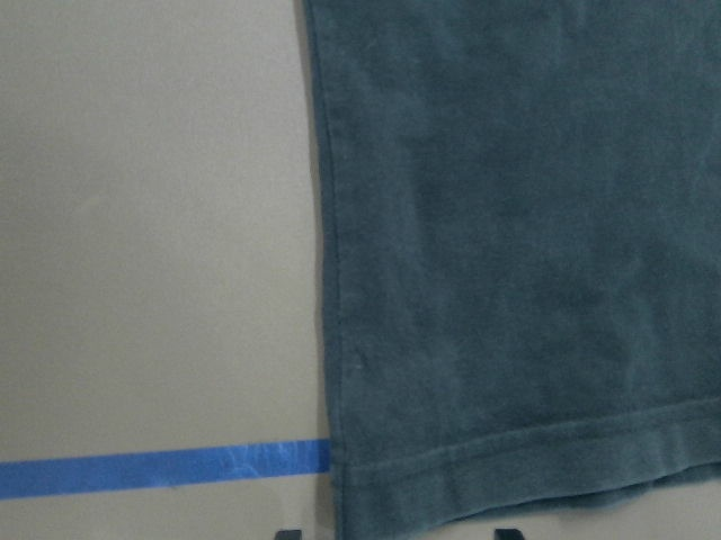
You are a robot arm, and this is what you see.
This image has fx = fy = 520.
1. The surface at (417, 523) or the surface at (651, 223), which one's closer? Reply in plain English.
The surface at (417, 523) is closest.
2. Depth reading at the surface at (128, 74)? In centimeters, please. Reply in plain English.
I'd estimate 15.9 centimetres.
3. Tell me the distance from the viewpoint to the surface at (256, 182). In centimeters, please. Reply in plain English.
Around 16.3 centimetres.
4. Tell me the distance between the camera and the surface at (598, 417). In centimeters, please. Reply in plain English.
Approximately 17.3 centimetres.
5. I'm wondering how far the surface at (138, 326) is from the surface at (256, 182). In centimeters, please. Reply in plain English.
It's about 5.6 centimetres.
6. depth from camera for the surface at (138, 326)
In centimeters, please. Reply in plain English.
15.3 centimetres from the camera.
